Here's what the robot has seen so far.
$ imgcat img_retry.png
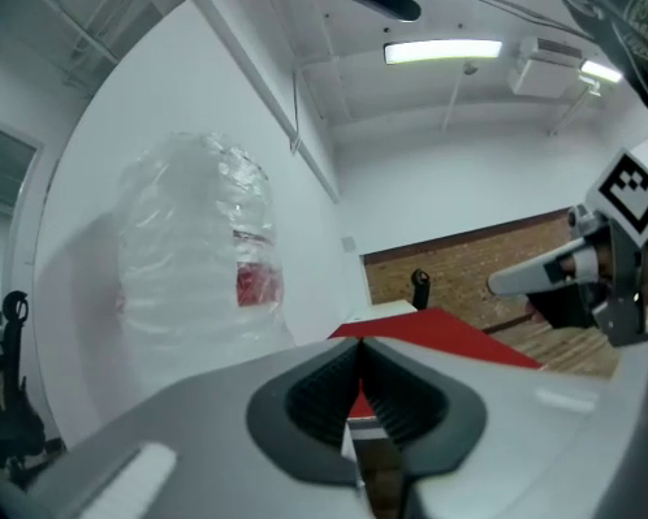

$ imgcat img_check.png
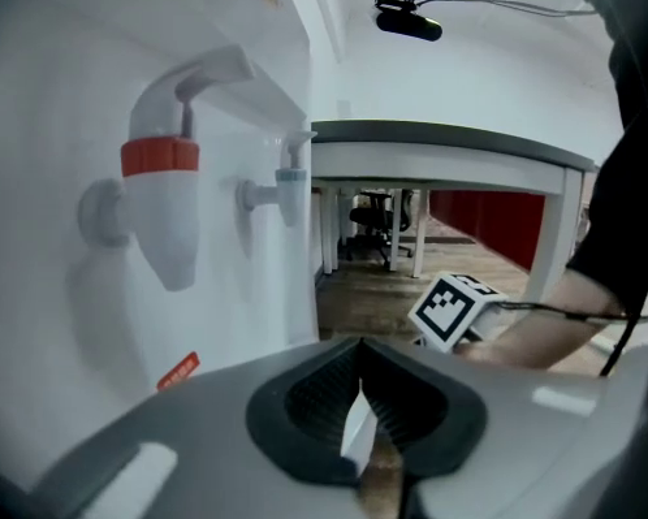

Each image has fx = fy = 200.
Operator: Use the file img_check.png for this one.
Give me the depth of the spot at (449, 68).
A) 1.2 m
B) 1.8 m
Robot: A) 1.2 m
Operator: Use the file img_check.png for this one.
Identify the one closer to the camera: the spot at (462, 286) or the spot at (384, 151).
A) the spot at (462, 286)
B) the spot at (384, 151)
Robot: A) the spot at (462, 286)
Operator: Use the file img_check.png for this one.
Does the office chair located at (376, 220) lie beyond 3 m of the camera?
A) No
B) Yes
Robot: A) No
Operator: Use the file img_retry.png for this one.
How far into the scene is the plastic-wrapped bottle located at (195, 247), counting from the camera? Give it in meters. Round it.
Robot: 0.2 m
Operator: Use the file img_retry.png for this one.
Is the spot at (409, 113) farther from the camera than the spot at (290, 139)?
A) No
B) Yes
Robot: B) Yes
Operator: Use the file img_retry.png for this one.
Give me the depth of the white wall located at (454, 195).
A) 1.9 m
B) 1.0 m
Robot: A) 1.9 m
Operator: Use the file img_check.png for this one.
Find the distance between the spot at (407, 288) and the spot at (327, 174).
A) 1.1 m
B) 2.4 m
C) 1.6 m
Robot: A) 1.1 m
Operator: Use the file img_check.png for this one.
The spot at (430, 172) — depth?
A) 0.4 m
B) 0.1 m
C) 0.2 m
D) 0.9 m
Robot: C) 0.2 m
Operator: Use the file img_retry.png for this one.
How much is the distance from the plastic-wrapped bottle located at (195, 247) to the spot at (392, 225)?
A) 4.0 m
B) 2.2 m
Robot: B) 2.2 m
